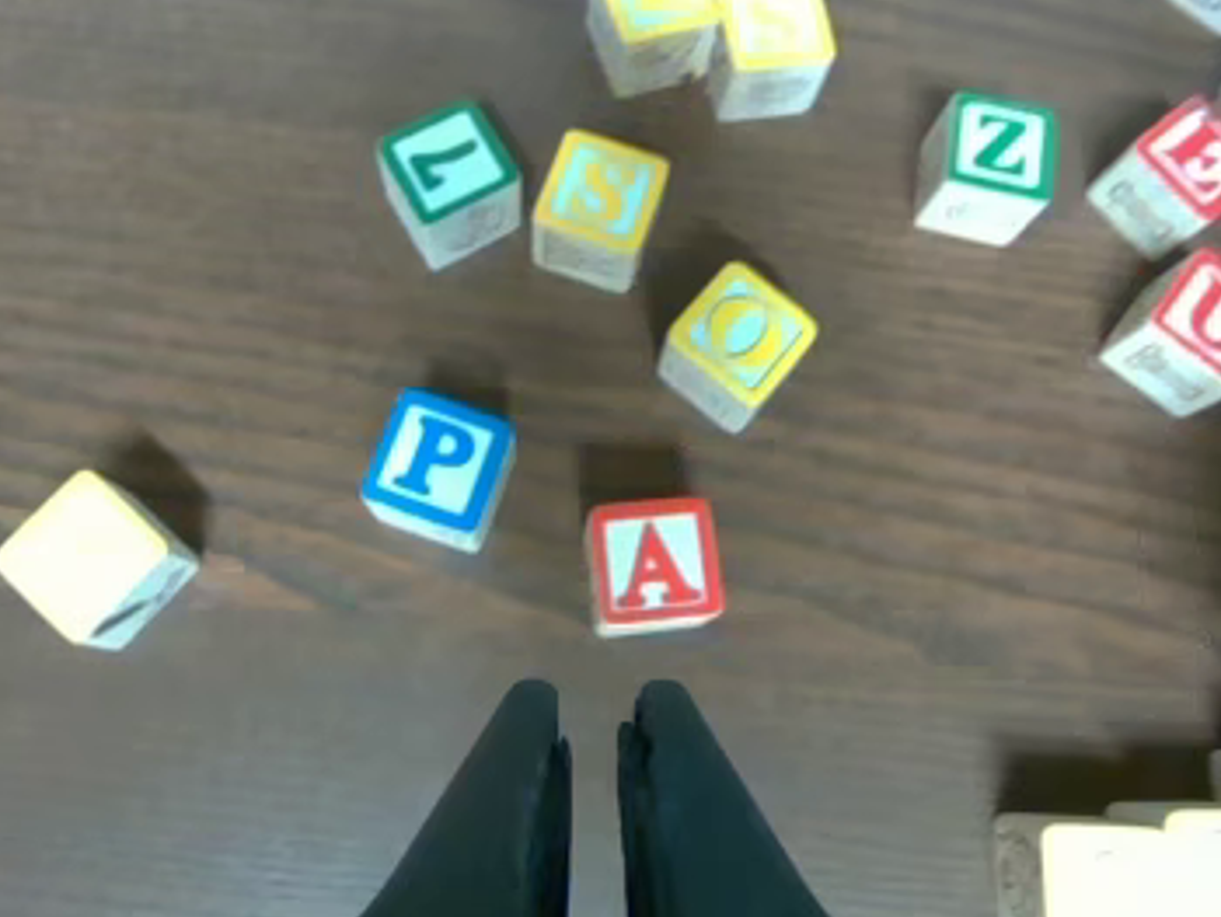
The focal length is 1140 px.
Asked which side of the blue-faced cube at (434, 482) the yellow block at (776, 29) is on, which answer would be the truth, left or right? Right.
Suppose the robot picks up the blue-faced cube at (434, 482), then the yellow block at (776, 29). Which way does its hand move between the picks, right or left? Right.
